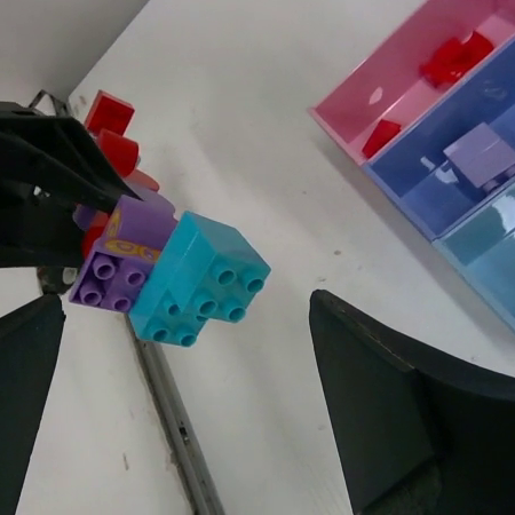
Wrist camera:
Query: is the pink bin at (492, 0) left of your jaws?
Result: Nope
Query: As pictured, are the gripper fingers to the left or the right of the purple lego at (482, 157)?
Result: Left
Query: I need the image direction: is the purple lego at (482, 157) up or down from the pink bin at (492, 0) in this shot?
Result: Down
